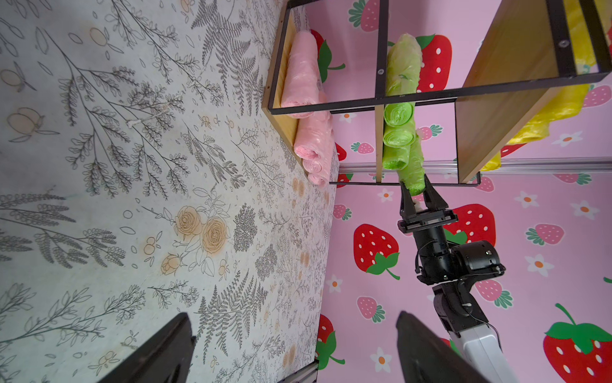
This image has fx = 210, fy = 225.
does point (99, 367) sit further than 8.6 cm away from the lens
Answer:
yes
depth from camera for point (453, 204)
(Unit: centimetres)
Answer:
77.4 cm
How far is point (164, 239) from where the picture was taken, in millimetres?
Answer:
186 mm
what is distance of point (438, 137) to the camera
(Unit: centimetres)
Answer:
74.2 cm
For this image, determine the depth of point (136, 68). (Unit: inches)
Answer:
6.3 in
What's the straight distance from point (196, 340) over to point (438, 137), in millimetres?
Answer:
857 mm
